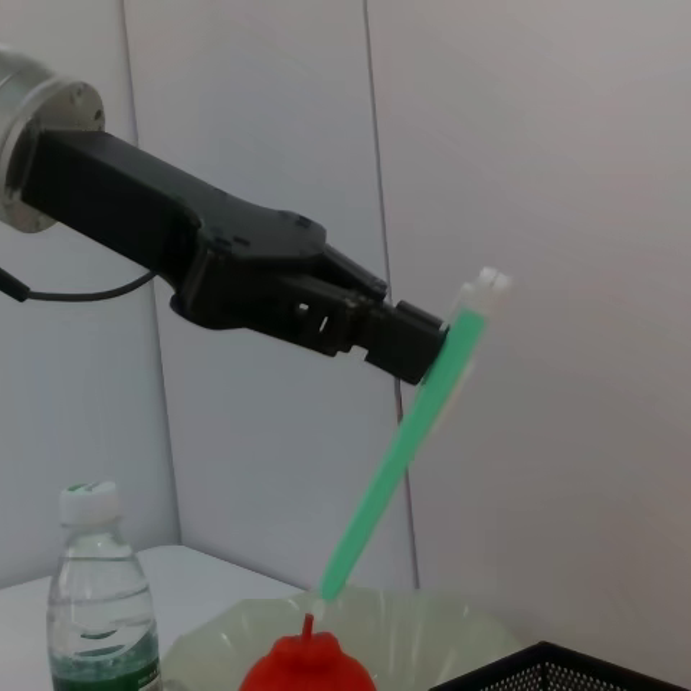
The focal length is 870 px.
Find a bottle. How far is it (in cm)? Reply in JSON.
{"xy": [101, 611], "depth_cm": 46.2}
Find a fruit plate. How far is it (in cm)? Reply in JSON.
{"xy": [446, 626], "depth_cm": 59.4}
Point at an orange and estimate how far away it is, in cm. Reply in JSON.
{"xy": [311, 665], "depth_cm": 49.2}
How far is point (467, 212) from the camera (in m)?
0.61
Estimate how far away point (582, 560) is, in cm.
55.8
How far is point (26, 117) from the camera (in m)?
0.31
